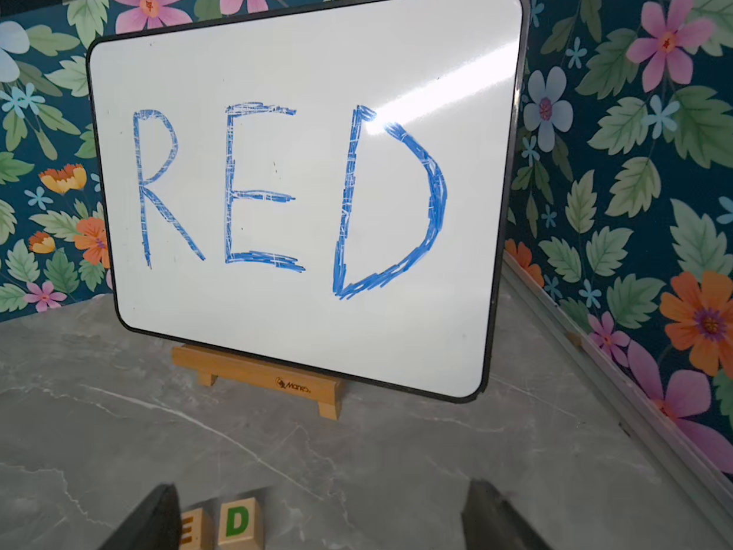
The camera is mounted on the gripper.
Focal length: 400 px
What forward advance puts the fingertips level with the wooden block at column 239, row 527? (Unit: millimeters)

138 millimeters.

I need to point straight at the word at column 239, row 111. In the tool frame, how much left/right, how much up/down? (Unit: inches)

2.6 inches to the left, 2.1 inches up.

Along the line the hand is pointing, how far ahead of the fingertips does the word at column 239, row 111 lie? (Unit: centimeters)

31.7 centimeters.

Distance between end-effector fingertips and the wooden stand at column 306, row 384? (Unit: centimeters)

28.4 centimeters.

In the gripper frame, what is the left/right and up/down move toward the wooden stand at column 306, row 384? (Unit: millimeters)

6 millimeters to the left, 164 millimeters down.

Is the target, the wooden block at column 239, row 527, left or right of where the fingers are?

Left.

